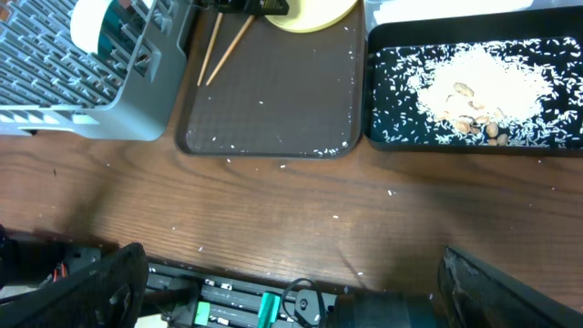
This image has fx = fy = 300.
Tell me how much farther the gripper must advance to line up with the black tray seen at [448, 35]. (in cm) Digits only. 37.4
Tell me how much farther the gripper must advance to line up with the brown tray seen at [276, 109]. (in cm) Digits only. 37.8
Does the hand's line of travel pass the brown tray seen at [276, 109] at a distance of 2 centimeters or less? No.
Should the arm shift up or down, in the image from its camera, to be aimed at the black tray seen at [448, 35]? up
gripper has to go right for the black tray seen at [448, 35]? Yes.
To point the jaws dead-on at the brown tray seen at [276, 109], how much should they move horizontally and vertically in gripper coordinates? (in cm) 2.2 left / 4.4 down
